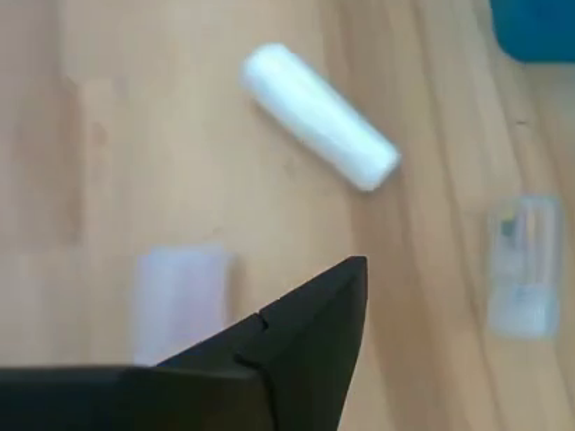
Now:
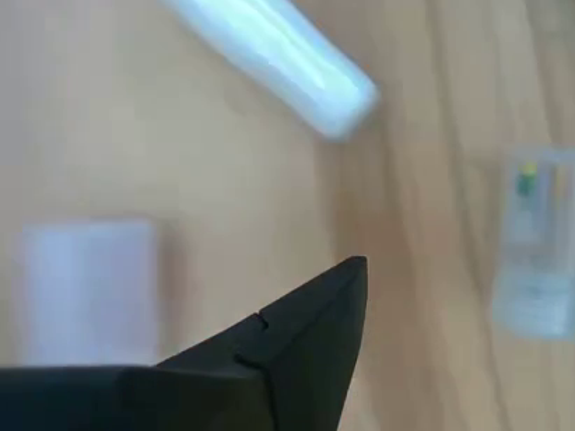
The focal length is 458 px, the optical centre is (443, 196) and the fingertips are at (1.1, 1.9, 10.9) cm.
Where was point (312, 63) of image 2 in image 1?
[353, 134]
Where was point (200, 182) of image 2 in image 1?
[262, 221]
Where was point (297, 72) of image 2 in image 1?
[342, 139]
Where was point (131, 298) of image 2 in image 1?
[203, 312]
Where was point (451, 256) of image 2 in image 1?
[452, 282]
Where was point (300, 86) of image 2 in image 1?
[344, 149]
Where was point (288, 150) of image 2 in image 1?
[328, 199]
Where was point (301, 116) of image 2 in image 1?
[341, 173]
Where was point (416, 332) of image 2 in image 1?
[425, 345]
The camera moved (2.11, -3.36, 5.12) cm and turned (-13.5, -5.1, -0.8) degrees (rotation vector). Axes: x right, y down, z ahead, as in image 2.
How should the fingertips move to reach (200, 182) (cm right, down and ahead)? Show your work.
Match in image 1: (262, 221)
Lens distortion: small
With the camera's turn undone = (262, 221) rotated by (13.5, 5.1, 0.8) degrees = (306, 111)
Disparity in x = 306 − 200 = 106 px
Pixels from centre = 306 − 443 = -137 px
Depth = (focal length × move right − pixels from centre × move ahead) / disparity = (458 × 2.11 − (-137) × 5.12) / 106 = (966.38 − (-701.44)) / 106 = 1667.82 / 106 = 15.7 cm
Right of the camera = (x − centre x) × depth / focal length = (200 − 443) × 15.7 / 458 = -8.3 cm
Down from the camera = (y − centre y) × depth / focal length = (182 − 196) × 15.7 / 458 = -0.5 cm
From the fingertips = (right, down, depth) − fingertips = (-8.3, -0.5, 15.7) − (1.1, 1.9, 10.9) = (-9.4, -2.4, 4.8) cm
Between the fingers? no
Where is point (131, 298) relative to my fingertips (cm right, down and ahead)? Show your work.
Match in image 1: (203, 312)
Lens distortion: small
With the camera's turn undone = (203, 312) rotated by (13.5, 5.1, 0.8) degrees = (258, 196)
Disparity in x = 258 − 131 = 127 px
Pixels from centre = 258 − 443 = -185 px
Depth = (focal length × move right − pixels from centre × move ahead) / disparity = (458 × 2.11 − (-185) × 5.12) / 127 = (966.38 − (-947.2)) / 127 = 1913.58 / 127 = 15.1 cm
Right of the camera = (x − centre x) × depth / focal length = (131 − 443) × 15.1 / 458 = -10.3 cm
Down from the camera = (y − centre y) × depth / focal length = (298 − 196) × 15.1 / 458 = 3.4 cm
From the fingertips = (right, down, depth) − fingertips = (-10.3, 3.4, 15.1) − (1.1, 1.9, 10.9) = (-11.4, 1.5, 4.2) cm
Between the fingers? no
